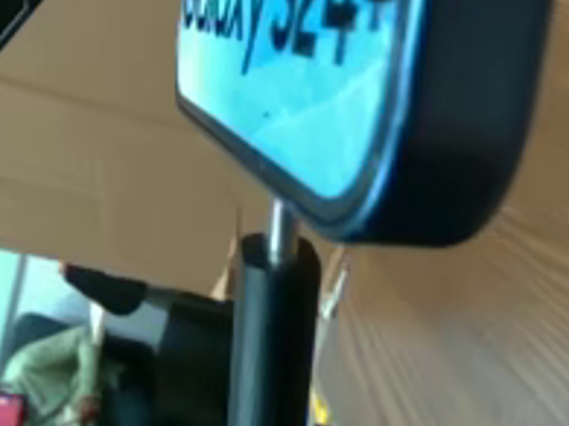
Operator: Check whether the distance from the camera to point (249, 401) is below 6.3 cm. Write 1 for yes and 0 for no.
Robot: 0
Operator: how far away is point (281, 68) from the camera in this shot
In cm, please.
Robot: Roughly 6.6 cm
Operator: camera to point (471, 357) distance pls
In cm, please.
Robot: Roughly 62.6 cm
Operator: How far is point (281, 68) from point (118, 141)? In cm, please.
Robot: Roughly 77.6 cm
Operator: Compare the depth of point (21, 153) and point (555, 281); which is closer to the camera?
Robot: Point (555, 281)
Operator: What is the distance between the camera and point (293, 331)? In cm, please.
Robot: Roughly 8.8 cm
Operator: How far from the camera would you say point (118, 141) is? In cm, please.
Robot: Roughly 82.7 cm
